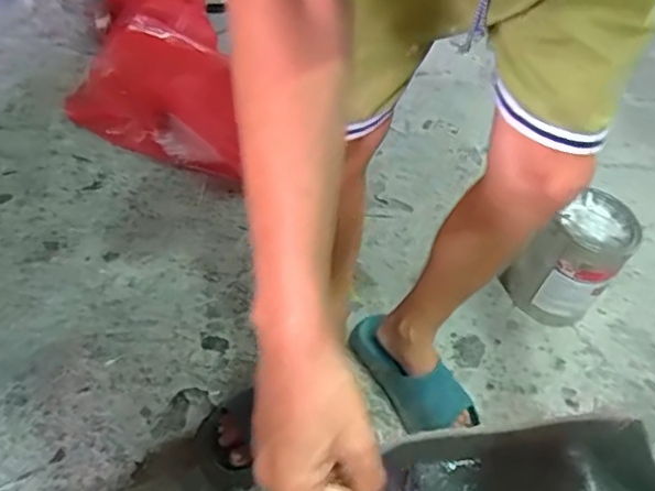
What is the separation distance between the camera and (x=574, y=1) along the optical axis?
577mm

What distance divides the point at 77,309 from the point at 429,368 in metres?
0.560

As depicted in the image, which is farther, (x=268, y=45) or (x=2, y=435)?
(x=2, y=435)

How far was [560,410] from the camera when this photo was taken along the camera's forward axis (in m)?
1.062

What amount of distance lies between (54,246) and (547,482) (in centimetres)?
87.6

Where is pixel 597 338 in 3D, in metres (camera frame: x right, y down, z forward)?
(0.499, 0.172, 1.166)

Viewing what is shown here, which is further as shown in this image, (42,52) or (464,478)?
(42,52)

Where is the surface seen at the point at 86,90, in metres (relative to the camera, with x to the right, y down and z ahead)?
(-0.511, -0.328, 1.328)

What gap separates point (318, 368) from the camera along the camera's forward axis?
0.362m

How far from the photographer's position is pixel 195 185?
4.027 ft

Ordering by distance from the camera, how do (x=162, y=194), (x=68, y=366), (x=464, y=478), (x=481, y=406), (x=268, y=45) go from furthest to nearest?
1. (x=162, y=194)
2. (x=481, y=406)
3. (x=68, y=366)
4. (x=464, y=478)
5. (x=268, y=45)

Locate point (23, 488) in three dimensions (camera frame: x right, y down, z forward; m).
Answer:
(-0.392, 0.313, 0.808)

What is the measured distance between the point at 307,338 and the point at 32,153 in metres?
1.025

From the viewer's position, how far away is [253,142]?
0.362 meters

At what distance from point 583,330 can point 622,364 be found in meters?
0.087

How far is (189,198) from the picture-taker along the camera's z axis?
1203mm

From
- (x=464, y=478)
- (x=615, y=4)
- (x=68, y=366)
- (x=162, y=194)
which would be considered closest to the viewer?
(x=464, y=478)

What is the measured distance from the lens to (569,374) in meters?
1.103

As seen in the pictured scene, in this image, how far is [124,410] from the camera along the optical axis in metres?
0.906

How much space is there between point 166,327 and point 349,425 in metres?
0.707

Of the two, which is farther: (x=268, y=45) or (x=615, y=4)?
(x=615, y=4)

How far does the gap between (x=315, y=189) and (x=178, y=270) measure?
2.493 feet

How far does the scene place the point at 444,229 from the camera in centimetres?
82.9
